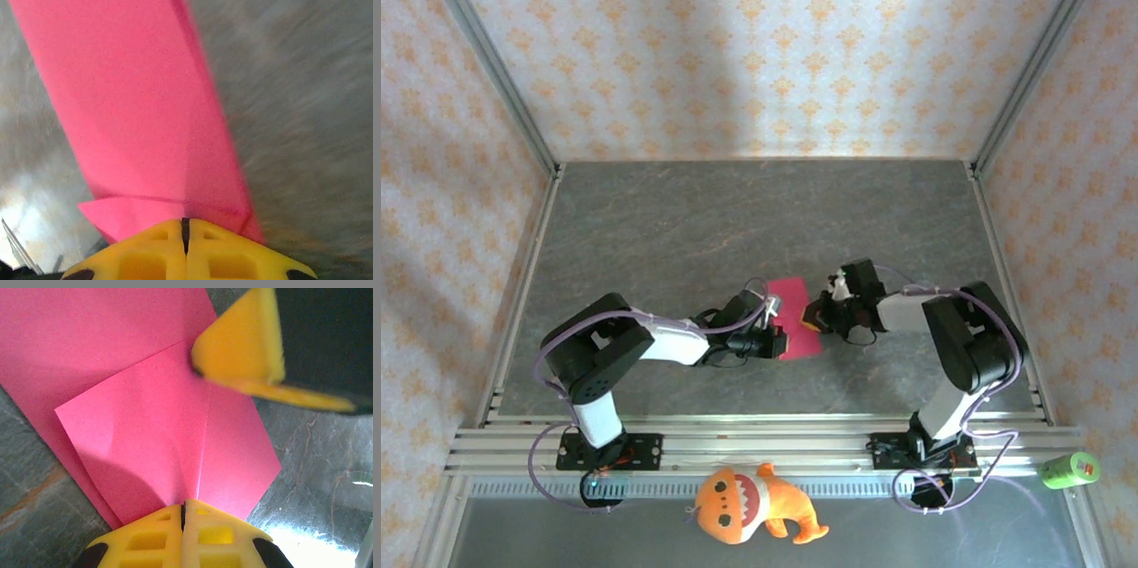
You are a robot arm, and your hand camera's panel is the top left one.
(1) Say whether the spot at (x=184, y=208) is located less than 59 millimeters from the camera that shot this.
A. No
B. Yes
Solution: A
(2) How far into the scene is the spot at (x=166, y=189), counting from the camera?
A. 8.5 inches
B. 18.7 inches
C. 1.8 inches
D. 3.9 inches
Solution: D
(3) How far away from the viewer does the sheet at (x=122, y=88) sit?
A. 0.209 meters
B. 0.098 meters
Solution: B
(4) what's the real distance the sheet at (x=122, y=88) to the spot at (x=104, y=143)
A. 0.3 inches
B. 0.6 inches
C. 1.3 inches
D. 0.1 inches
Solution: C
